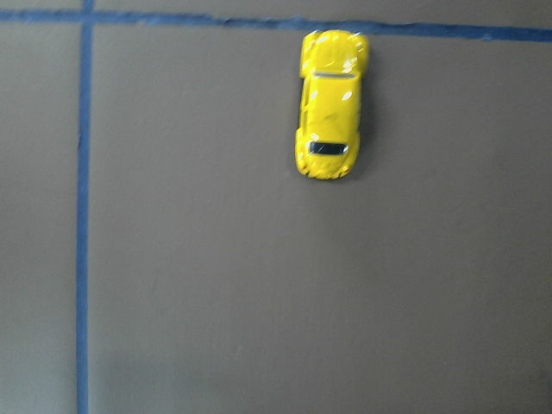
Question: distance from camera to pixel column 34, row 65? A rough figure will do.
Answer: Estimated at 0.33 m.

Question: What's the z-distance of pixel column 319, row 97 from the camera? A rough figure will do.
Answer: 0.28 m, roughly.

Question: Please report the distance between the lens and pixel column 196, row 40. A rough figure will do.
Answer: Around 0.32 m.

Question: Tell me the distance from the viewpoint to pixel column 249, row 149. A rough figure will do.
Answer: About 0.32 m from the camera.

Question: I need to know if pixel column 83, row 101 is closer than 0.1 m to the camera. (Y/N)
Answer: N

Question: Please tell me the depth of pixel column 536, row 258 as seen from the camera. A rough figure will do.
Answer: It's 0.31 m away.

